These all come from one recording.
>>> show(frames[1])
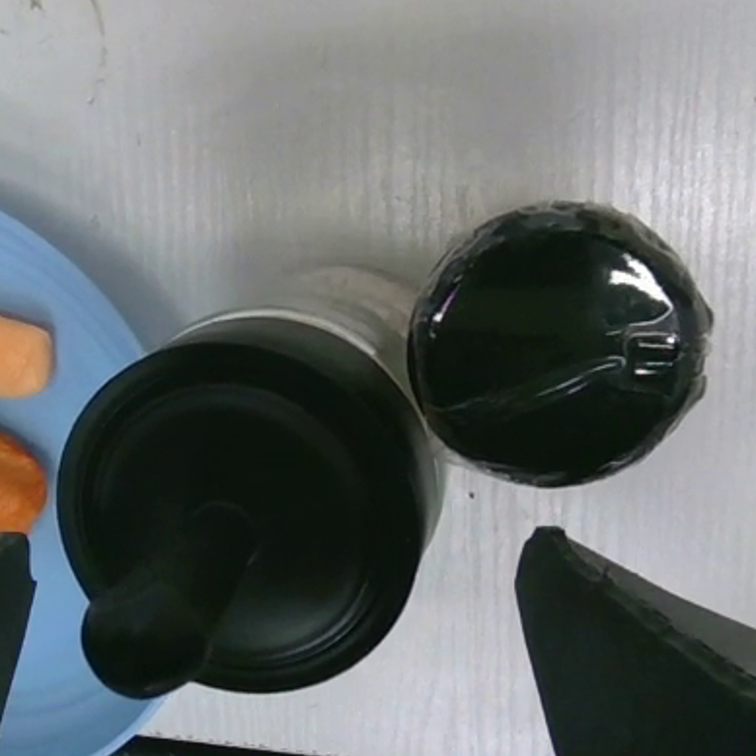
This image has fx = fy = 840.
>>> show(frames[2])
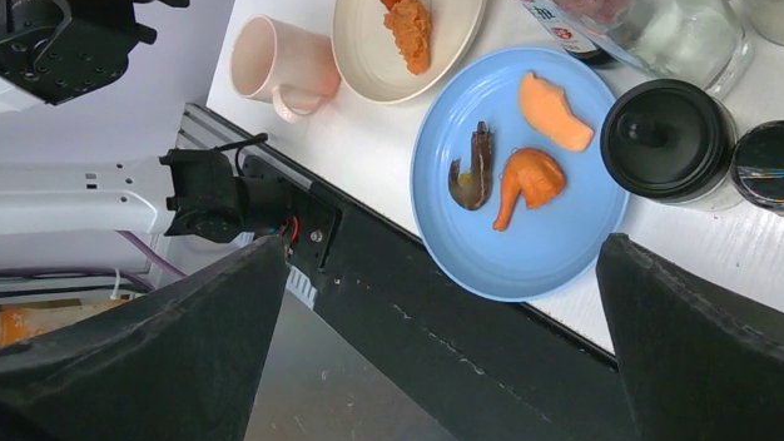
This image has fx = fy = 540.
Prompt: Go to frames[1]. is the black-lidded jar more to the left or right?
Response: left

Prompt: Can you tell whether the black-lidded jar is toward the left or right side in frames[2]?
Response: right

